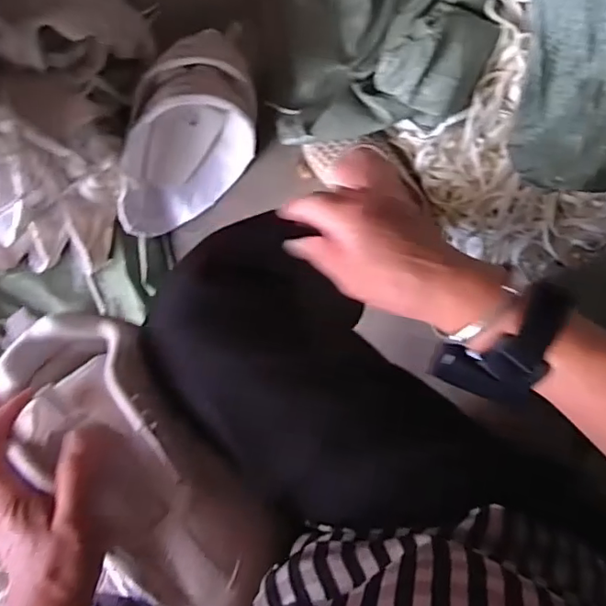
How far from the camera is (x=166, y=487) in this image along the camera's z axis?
0.38 m

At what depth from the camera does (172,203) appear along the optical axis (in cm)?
79.7

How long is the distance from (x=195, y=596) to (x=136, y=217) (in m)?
0.53

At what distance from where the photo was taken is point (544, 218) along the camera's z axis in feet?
2.15

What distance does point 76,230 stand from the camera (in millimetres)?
795

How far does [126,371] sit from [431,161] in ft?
1.58

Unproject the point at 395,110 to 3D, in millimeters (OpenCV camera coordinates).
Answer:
(119, -247, 702)

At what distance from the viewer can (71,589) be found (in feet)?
1.15

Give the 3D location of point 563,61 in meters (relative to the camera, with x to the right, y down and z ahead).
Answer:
(0.231, -0.215, 0.477)

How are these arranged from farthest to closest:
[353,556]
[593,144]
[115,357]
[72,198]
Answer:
1. [72,198]
2. [593,144]
3. [115,357]
4. [353,556]

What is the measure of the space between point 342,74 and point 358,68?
0.95 inches

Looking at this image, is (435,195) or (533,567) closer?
(533,567)

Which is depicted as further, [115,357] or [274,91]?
[274,91]

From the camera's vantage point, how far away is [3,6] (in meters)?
0.55

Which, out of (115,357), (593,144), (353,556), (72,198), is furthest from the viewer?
(72,198)

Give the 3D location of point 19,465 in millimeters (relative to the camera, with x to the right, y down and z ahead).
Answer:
(-173, 100, 352)

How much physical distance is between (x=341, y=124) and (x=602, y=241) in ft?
1.16

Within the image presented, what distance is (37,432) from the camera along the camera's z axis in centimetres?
35.5

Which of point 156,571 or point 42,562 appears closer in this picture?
point 42,562

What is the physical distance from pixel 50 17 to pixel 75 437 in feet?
1.52

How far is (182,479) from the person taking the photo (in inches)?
14.91

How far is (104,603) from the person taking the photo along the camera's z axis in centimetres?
40.1

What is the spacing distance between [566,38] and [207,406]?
424 millimetres
